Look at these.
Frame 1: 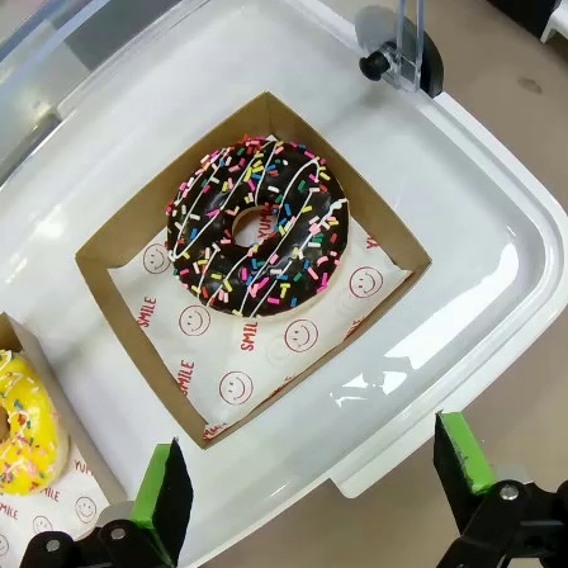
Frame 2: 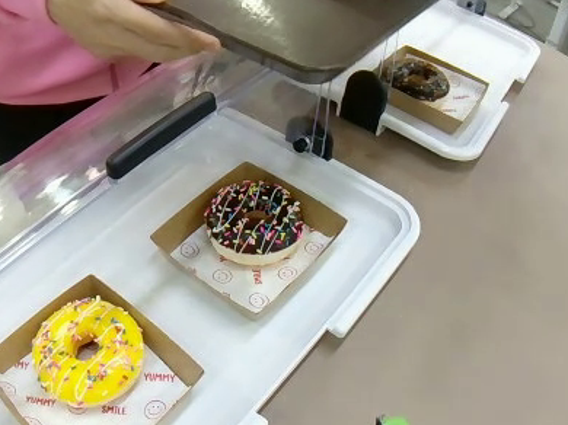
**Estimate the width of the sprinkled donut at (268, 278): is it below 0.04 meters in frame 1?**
Nope.

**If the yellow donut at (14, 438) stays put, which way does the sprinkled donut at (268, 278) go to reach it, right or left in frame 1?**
left

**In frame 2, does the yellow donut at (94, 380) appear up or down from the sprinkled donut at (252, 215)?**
down

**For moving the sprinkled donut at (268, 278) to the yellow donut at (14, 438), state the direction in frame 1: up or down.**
down

